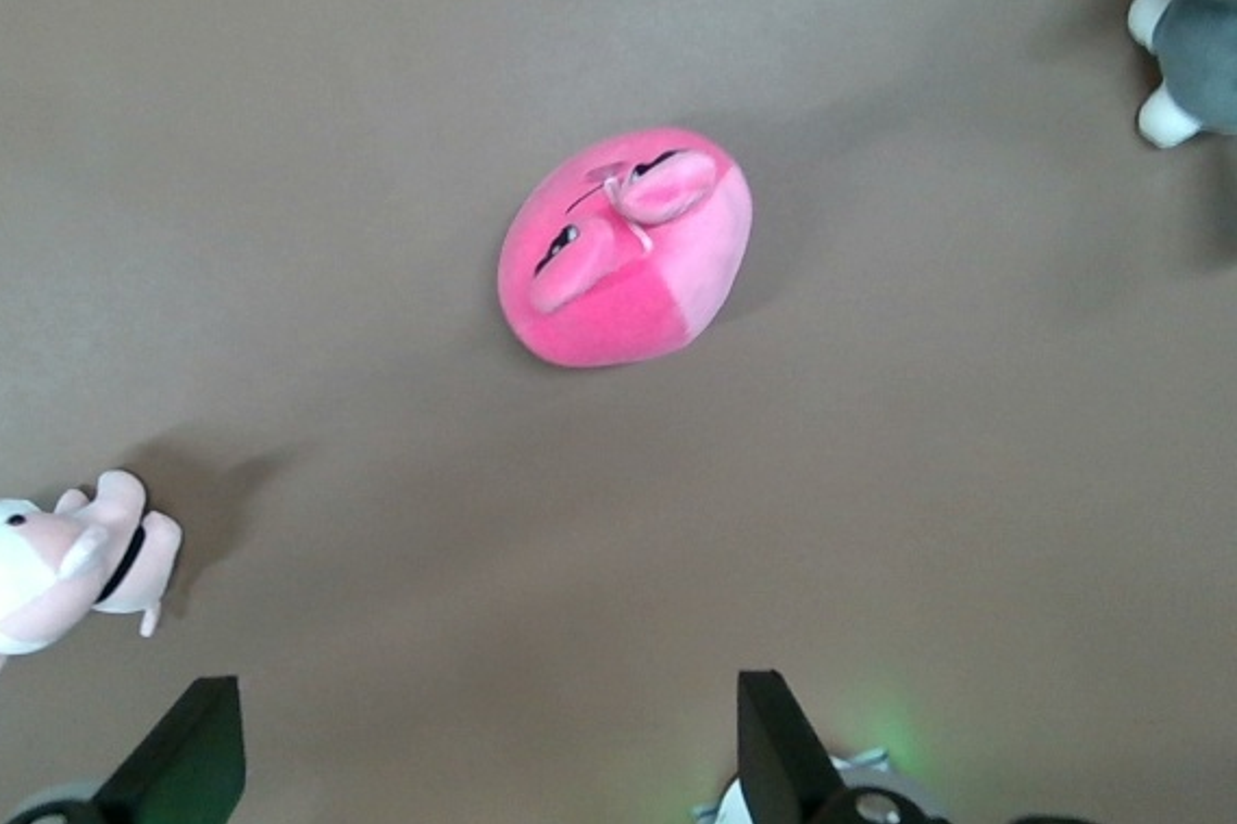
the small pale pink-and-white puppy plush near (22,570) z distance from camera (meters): 0.598
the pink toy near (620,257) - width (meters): 0.177
